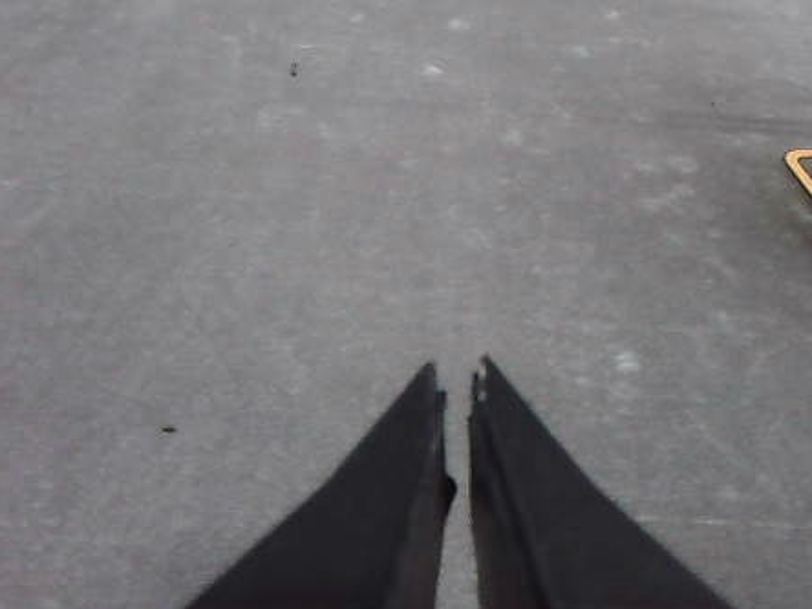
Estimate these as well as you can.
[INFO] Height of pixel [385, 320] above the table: 0.0 inches
